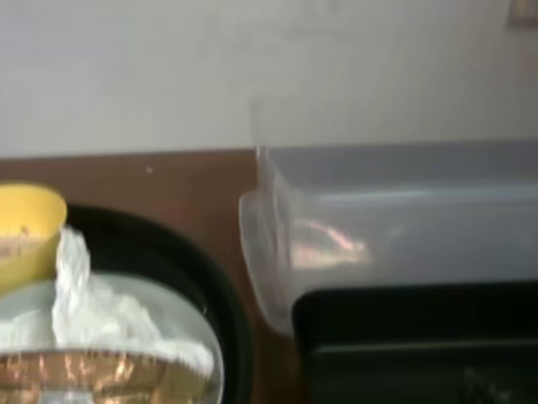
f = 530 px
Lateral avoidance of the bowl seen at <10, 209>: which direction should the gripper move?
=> right
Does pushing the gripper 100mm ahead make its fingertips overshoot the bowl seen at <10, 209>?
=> no
